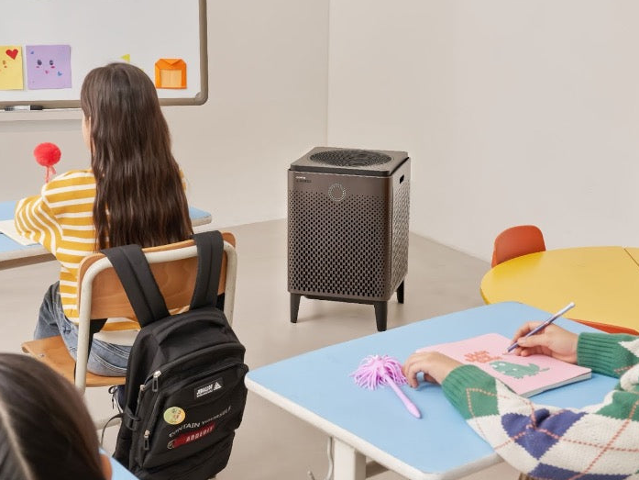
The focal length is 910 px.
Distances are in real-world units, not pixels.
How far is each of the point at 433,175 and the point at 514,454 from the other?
3721 mm

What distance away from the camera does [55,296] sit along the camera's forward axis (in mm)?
2509

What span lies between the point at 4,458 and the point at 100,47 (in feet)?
12.5

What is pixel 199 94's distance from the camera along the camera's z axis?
4555 mm

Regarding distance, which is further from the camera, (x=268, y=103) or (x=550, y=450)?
(x=268, y=103)

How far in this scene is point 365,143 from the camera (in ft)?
17.6

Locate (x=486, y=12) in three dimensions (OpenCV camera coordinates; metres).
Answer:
(0.82, -1.11, 4.46)

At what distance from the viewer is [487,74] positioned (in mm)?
4498

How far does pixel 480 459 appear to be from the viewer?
1.33 meters

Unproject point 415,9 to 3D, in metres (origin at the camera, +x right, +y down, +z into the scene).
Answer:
(0.52, -1.24, 4.89)

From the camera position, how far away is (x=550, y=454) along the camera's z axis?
1291mm

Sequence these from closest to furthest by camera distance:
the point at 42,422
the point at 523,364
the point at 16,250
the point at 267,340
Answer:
the point at 42,422 < the point at 523,364 < the point at 16,250 < the point at 267,340

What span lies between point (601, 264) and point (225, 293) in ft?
3.68

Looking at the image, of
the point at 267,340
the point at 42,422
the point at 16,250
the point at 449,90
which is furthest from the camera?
the point at 449,90

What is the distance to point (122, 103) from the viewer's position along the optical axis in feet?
7.27

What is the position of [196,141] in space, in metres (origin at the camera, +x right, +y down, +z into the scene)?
(-0.70, -0.56, 5.13)

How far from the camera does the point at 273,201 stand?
553cm

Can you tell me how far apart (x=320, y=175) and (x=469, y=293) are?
1014 millimetres

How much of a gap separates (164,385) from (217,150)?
342 cm

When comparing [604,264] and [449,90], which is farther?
[449,90]

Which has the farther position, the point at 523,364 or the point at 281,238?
the point at 281,238

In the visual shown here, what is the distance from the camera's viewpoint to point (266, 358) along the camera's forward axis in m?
3.43

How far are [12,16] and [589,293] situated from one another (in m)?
2.95
